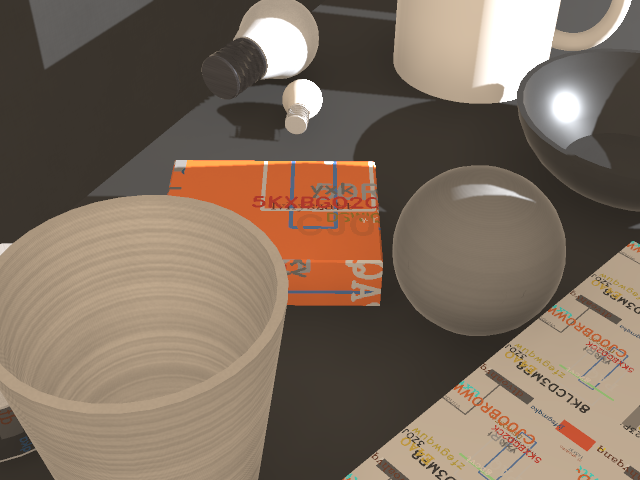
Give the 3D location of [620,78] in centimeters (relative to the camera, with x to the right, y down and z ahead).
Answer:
(15.9, -8.5, 45.9)

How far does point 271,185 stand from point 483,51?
156mm

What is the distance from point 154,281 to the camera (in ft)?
0.917

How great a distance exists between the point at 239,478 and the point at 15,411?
0.068m

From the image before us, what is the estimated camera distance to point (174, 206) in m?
0.264

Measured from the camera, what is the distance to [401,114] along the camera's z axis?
1.566 feet

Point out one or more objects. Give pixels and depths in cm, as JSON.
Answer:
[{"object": "bulb", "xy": [263, 48], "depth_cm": 46.7}]

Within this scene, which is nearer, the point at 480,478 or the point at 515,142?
the point at 480,478

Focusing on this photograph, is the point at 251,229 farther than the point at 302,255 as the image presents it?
No

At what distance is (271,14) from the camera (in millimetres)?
474

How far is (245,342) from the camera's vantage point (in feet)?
0.903

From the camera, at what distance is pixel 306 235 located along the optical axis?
0.358m

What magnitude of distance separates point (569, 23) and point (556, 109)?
138mm

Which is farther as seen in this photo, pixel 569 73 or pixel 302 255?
pixel 569 73

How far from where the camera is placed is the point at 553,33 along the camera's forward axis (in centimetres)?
48.8

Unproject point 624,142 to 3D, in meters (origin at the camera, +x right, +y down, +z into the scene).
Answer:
(0.158, -0.051, 0.451)

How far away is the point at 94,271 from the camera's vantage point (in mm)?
270

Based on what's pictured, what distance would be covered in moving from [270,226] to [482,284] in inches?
3.84
